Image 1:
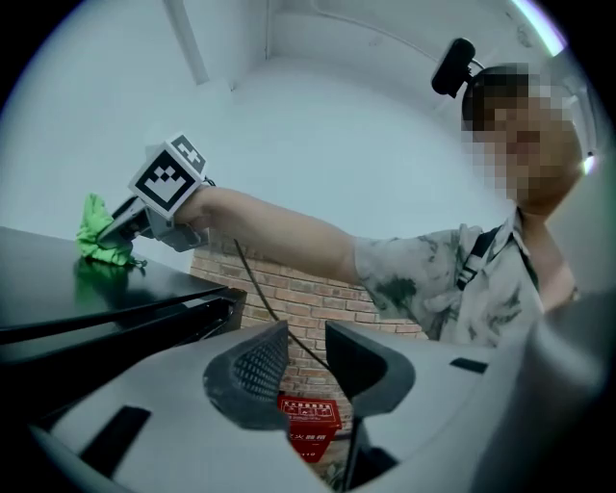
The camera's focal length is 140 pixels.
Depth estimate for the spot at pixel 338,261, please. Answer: 0.213 meters
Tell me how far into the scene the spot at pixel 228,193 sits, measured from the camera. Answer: 0.186 meters
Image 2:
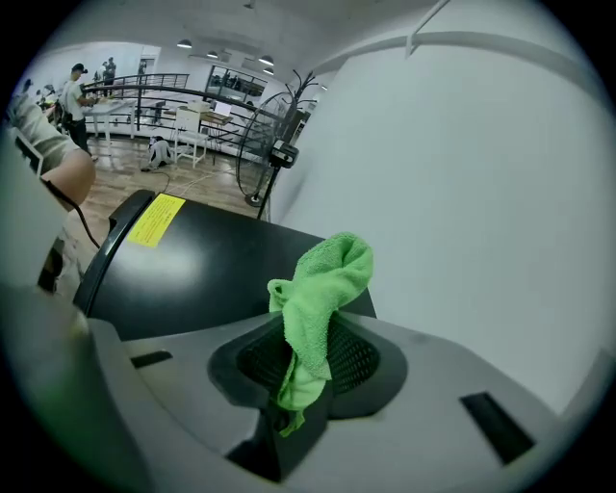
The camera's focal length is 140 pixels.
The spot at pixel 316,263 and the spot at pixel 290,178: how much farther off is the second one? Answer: 1.403 meters
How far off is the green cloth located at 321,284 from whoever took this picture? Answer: 0.099 meters
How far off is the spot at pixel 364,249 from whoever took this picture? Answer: 0.106 meters
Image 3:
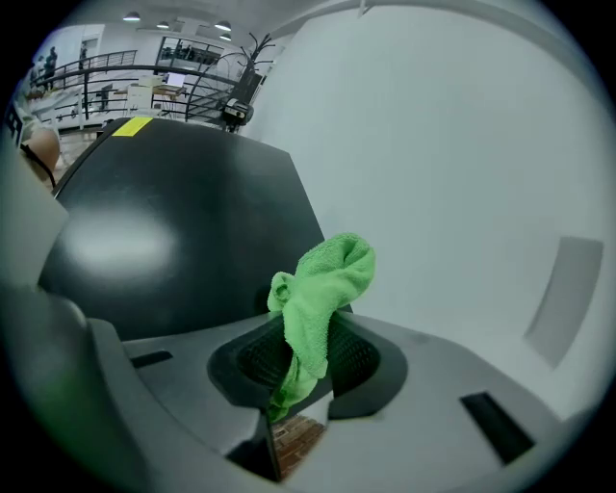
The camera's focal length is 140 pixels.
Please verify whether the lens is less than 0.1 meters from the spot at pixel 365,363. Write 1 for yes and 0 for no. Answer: 1
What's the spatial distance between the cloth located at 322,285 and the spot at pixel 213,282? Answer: 0.116 meters
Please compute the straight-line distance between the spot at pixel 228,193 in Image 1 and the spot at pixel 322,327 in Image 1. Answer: 0.725 meters
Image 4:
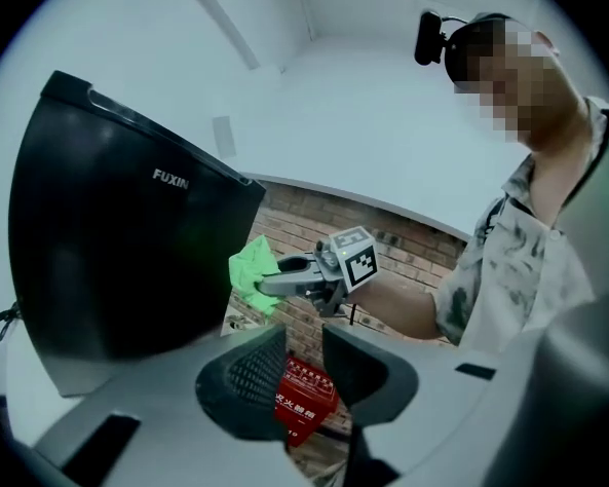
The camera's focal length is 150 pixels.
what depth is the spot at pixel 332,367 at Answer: 0.090 meters
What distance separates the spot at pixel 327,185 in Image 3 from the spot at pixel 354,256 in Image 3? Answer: 0.509 meters
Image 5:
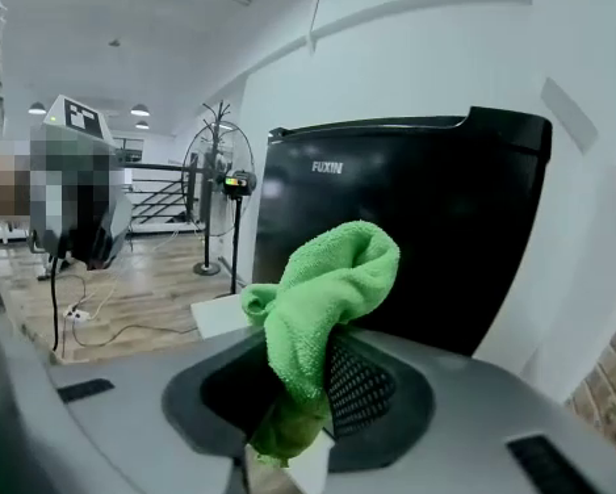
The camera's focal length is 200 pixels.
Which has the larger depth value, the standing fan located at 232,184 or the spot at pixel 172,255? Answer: The spot at pixel 172,255
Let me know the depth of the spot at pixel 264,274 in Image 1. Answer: 0.693 meters
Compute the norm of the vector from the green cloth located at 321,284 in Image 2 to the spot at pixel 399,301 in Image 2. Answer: 0.415 meters
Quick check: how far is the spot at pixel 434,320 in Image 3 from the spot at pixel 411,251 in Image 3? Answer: 0.194 meters
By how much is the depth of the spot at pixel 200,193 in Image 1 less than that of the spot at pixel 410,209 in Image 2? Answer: 0.238 meters
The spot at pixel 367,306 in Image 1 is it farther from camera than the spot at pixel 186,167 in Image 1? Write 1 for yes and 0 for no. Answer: 1
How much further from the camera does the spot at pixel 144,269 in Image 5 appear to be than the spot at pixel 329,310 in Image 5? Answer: 1.629 meters
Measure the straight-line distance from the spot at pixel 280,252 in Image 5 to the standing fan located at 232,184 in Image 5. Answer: 1.041 meters
